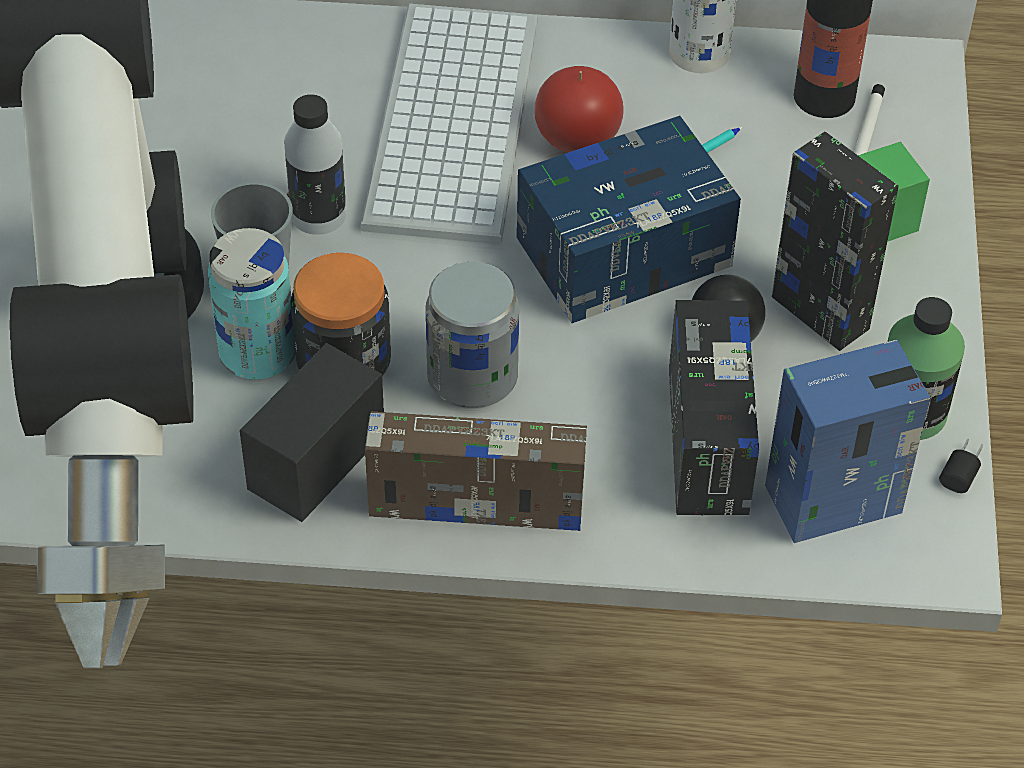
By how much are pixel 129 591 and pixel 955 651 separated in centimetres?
155.1

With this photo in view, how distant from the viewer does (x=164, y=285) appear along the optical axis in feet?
5.249

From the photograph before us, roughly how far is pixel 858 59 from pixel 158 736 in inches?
48.01

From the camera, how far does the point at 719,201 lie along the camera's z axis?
6.702ft

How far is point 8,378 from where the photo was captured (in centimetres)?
202.5

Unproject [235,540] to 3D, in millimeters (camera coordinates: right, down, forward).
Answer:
(-228, 129, 1920)

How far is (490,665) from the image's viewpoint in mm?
2880

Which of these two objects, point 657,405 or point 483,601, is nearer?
point 657,405

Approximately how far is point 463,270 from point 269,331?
0.174 m

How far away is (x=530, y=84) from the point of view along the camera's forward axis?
226.3 cm

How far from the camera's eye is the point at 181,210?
2.040m

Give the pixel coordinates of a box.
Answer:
(626, 218)

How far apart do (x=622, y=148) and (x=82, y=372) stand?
2.207 ft

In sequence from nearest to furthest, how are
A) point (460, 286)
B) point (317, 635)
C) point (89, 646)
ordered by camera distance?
point (89, 646), point (460, 286), point (317, 635)

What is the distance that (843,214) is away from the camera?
194.1 cm

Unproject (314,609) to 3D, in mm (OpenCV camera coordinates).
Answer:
(-249, 284, 2929)

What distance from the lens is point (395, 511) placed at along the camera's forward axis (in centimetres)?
192.8

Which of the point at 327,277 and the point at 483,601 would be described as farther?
the point at 483,601
